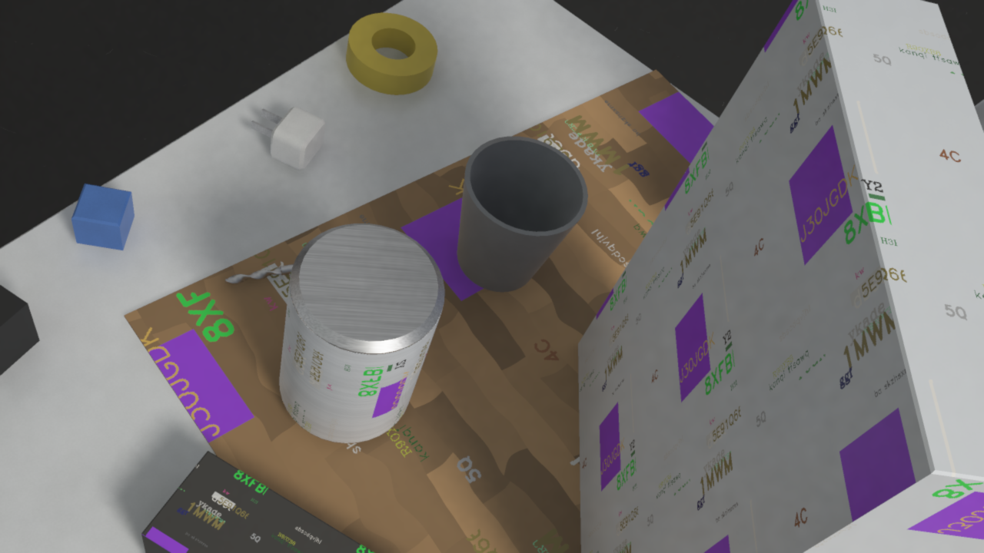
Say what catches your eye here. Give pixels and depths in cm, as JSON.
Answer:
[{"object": "cup", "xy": [519, 200], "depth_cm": 59.6}]

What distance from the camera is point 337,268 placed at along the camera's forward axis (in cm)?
44.0

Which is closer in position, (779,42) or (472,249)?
(779,42)

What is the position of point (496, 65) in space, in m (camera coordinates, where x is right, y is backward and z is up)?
(0.004, -0.709, 0.161)

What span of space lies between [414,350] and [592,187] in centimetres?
26.3

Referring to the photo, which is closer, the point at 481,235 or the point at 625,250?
the point at 481,235

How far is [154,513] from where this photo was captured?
1.533 feet

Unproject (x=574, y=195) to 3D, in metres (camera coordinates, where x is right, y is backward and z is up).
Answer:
(0.050, -0.560, 0.049)

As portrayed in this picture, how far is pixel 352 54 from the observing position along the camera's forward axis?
65.6 centimetres

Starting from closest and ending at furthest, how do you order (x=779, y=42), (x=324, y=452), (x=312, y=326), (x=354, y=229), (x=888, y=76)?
1. (x=888, y=76)
2. (x=779, y=42)
3. (x=312, y=326)
4. (x=354, y=229)
5. (x=324, y=452)

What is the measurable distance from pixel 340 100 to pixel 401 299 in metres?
0.26

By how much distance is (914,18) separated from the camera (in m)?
0.35

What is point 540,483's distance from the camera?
0.52m

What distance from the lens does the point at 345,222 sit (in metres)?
0.59

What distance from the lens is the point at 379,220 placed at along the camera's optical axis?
1.967ft

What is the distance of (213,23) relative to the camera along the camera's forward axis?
5.286 ft

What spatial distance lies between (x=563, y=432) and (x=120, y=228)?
11.05 inches

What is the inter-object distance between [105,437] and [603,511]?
0.857 feet
